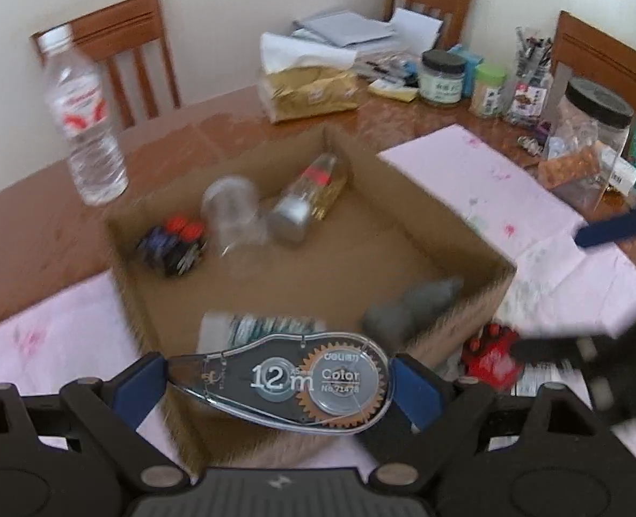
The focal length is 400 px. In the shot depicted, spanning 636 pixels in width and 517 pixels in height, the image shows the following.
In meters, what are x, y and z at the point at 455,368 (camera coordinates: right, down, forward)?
(0.110, 0.086, 0.297)

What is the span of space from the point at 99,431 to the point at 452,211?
289 millimetres

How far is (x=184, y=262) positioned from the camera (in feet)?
1.095

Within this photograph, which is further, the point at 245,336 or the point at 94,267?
the point at 94,267

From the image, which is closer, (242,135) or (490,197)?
(490,197)

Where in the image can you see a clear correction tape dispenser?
(284, 386)

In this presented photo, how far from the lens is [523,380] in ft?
0.904

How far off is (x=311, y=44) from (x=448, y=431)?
0.515 m

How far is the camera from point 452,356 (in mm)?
304

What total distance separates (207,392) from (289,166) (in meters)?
0.311

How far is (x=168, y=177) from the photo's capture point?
47.2cm

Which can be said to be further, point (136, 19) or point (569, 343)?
point (136, 19)

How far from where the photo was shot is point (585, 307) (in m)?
0.331

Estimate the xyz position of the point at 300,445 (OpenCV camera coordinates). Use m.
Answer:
(-0.008, 0.111, 0.221)

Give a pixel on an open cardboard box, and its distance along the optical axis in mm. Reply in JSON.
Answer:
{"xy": [461, 231], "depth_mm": 301}

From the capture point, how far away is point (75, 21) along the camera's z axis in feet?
2.632

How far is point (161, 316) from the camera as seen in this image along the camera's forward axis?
0.316 metres

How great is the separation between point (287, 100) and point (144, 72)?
76.2 cm

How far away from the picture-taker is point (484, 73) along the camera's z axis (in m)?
0.525
